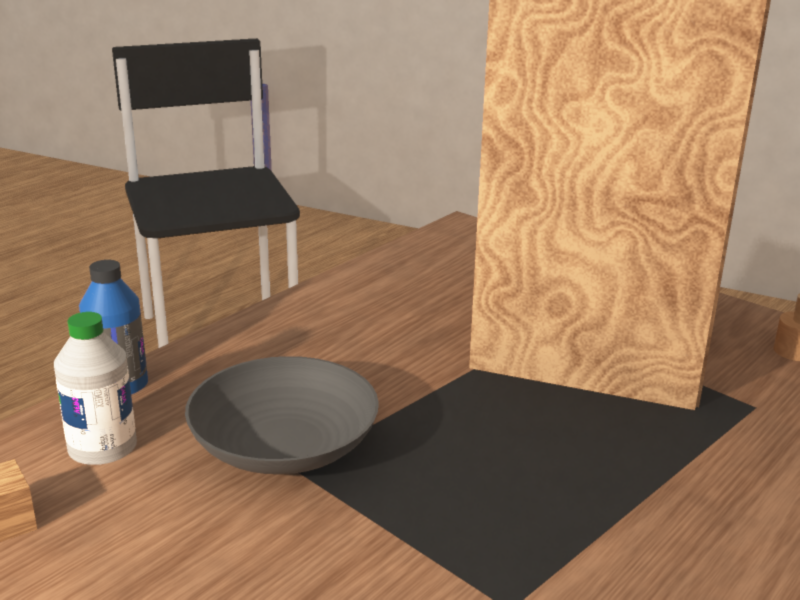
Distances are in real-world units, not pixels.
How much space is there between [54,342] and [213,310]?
1.628 ft

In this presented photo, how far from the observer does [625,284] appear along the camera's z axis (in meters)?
1.012

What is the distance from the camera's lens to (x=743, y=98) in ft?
2.950

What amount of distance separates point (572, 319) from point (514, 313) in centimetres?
6.2

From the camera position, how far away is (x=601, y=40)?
0.918 metres

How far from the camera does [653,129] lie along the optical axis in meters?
0.937

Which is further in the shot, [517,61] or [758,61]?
[517,61]

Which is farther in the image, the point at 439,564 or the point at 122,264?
the point at 122,264

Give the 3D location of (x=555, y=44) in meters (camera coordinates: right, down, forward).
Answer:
(0.144, -0.237, 0.933)

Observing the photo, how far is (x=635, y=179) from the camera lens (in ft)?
3.158

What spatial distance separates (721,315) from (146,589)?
30.33 inches

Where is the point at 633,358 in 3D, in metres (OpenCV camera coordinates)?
(0.242, 0.061, 1.044)

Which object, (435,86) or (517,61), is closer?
(517,61)

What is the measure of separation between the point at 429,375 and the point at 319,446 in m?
0.180

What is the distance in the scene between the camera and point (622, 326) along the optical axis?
1.032 metres

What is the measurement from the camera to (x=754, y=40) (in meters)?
0.876

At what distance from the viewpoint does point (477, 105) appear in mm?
3572
